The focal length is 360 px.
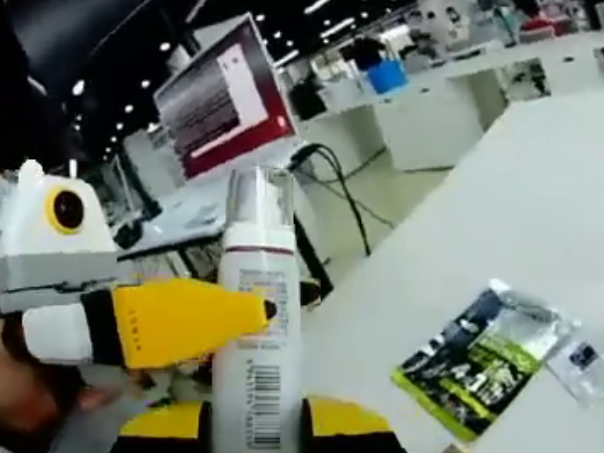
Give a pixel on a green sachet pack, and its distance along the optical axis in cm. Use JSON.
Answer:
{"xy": [482, 352], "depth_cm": 28.2}

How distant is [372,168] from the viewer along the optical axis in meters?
3.818

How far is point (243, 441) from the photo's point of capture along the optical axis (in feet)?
0.308

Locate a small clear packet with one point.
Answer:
(579,363)

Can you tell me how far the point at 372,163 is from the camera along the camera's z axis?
3.978 m

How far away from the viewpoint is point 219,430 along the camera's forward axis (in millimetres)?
95

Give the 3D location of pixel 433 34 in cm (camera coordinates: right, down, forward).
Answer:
(210.4, -294.4, 472.5)

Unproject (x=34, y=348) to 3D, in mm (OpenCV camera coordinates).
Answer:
(-104, 48, 106)

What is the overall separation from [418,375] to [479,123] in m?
2.945

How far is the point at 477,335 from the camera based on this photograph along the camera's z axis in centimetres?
30.3

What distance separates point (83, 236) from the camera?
17.3 cm

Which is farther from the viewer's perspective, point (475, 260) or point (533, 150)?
point (533, 150)

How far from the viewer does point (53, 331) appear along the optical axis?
106 mm

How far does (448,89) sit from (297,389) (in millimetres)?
2835

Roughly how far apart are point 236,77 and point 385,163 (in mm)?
3367

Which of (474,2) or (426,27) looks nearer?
(474,2)

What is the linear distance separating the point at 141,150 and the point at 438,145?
4112mm

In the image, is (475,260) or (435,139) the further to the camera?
(435,139)

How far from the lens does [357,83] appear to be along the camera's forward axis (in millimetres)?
3260
